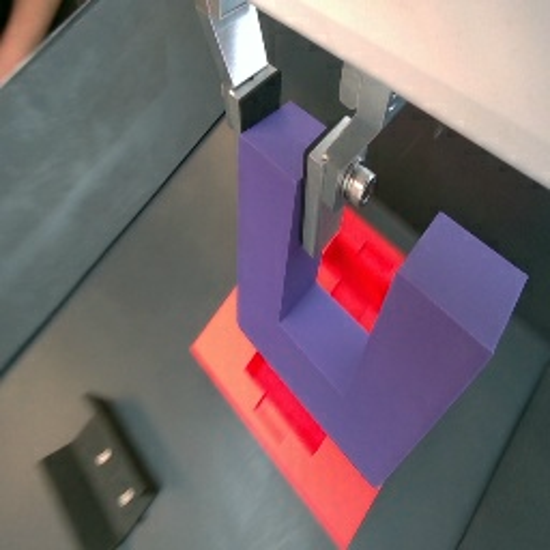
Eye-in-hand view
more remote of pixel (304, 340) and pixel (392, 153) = pixel (392, 153)
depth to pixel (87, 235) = 50.9cm
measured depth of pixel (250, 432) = 41.5cm
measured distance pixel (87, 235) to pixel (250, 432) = 33.3cm
